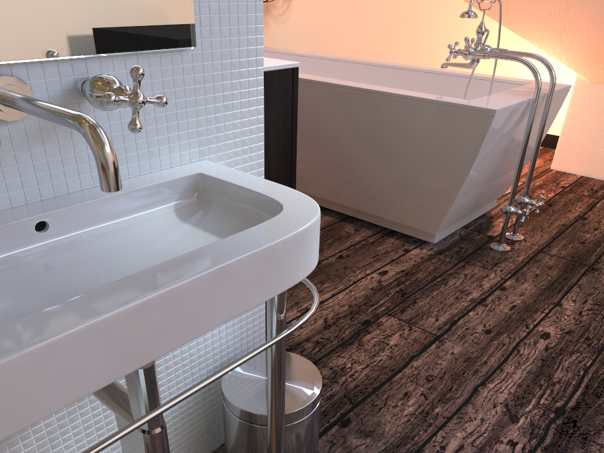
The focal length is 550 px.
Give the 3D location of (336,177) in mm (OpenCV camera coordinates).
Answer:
(163, -227, 2581)

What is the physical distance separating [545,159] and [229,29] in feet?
10.9

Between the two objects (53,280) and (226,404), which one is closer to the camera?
(53,280)

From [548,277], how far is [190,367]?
5.30 feet

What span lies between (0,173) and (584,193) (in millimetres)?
3130

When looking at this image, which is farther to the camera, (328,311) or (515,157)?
(515,157)

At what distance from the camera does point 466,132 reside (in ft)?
6.76

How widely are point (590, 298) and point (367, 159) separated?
3.42ft

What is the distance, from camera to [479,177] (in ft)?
7.35

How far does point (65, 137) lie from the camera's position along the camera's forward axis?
0.79 m

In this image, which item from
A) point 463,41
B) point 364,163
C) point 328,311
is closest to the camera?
point 328,311

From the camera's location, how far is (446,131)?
6.93ft

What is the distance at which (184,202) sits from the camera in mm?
919

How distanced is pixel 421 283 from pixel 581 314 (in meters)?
0.57

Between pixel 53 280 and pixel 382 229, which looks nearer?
pixel 53 280

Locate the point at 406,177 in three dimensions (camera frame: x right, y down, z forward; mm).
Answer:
(437, -206, 2311)

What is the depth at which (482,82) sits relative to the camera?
2.69 metres

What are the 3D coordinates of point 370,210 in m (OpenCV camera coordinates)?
(0.32, -0.07, 2.53)

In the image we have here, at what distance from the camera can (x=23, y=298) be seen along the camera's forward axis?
0.67m

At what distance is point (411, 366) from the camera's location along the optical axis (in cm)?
167

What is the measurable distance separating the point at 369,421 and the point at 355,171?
1.28 meters

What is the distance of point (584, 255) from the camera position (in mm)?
2402

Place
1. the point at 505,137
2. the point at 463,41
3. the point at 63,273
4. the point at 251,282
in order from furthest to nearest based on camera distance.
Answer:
the point at 463,41 > the point at 505,137 > the point at 63,273 > the point at 251,282
